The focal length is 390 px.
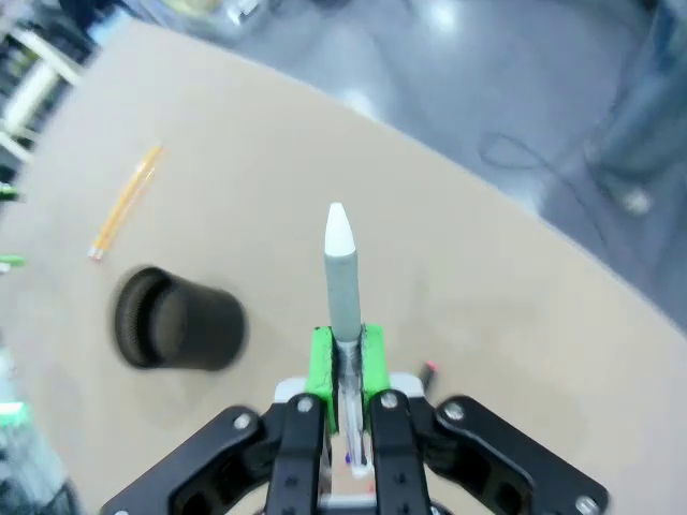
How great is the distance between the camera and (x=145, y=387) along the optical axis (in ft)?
1.211

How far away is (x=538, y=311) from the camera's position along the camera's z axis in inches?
11.67

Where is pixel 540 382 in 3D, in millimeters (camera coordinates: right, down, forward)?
(160, 94, 283)

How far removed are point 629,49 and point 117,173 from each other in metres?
1.902

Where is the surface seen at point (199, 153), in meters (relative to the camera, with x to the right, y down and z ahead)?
(-0.169, -0.132, 0.419)

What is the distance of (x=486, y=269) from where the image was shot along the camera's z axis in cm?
31.5

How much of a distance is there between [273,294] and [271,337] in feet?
0.131

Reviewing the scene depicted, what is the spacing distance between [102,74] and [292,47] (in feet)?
4.022

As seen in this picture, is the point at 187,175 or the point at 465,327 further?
the point at 187,175

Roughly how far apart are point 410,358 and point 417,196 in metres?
0.143

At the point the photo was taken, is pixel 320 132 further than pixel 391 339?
Yes

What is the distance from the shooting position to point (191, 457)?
78 millimetres

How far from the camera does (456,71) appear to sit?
1.324m

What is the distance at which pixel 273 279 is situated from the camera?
0.360 m

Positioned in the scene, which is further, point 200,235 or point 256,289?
point 200,235

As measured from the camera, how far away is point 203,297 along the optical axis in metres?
0.303

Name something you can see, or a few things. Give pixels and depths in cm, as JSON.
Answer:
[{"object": "grey pen", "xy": [340, 283], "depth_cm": 11.9}]

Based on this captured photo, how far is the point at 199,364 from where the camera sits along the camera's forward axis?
0.308 m
